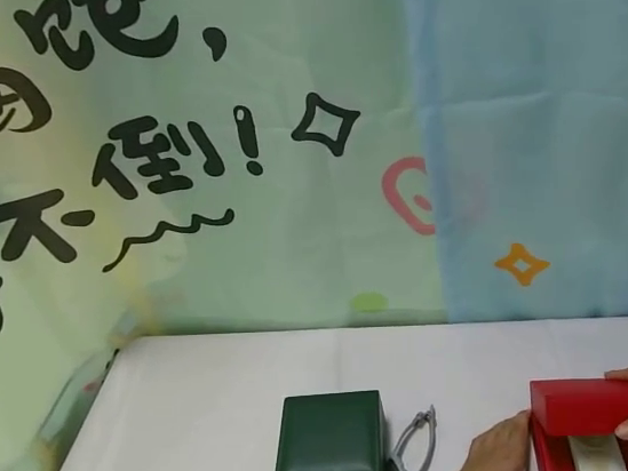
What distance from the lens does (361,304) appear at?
0.767m

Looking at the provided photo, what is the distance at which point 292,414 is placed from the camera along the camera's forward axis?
60.4 centimetres

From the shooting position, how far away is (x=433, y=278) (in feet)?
2.343

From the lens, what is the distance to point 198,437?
68.1 centimetres

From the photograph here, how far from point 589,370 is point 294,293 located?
38.3 centimetres

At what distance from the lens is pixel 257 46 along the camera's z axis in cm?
53.7

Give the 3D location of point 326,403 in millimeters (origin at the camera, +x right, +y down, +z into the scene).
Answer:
(14, 195, 608)

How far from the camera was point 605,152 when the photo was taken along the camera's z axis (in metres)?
0.540

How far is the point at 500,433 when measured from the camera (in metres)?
0.579

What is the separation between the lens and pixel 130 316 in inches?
31.35

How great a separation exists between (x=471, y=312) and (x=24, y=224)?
52.6 centimetres

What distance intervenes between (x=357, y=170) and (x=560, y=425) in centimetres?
34.3

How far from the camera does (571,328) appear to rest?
0.712 m

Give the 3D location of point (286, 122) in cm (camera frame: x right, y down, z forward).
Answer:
(-2.6, -12.3, 58.7)

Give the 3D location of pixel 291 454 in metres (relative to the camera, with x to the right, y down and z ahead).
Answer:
(-0.021, 0.237, 0.568)

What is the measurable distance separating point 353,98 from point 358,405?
343 millimetres
